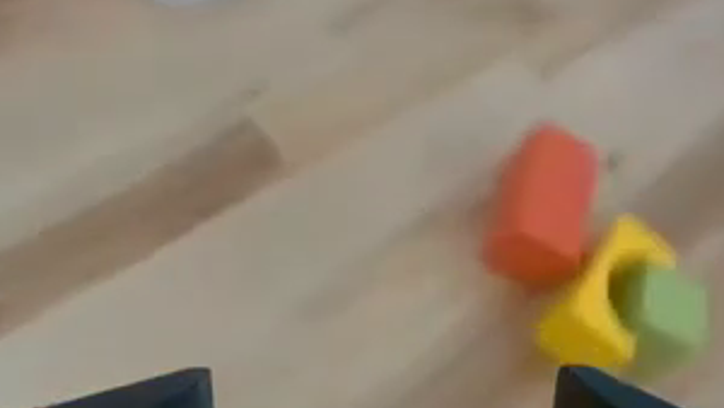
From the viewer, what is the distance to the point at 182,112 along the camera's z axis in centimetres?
31.8

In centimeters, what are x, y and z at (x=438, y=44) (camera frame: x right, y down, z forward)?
(3.6, -7.7, 39.0)

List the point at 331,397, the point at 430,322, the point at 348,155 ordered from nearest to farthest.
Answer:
the point at 331,397 < the point at 430,322 < the point at 348,155

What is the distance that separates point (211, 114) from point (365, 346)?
114mm

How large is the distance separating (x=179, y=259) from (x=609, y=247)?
0.173 metres

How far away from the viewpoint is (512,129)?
37.9 cm

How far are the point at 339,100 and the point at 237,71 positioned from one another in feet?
0.151

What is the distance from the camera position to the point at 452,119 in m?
0.369

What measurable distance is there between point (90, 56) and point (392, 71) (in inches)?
5.31

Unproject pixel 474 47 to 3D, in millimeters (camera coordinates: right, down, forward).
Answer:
(55, -77, 399)

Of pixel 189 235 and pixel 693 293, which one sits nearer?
pixel 189 235

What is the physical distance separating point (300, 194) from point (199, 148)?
0.146 ft

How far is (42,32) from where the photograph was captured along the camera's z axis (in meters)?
0.313

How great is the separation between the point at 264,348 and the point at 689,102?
0.930ft

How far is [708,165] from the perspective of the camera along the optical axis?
0.418 m

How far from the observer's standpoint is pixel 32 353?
25.1cm

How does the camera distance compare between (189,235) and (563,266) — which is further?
(563,266)

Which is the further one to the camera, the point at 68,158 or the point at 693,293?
the point at 693,293

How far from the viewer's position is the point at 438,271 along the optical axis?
1.067 ft

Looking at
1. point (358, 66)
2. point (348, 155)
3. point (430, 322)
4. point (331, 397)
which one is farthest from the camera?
point (358, 66)

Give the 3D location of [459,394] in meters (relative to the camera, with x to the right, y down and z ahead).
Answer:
(0.037, 0.074, 0.300)

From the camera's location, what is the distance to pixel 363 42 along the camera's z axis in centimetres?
37.3

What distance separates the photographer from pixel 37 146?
288 millimetres
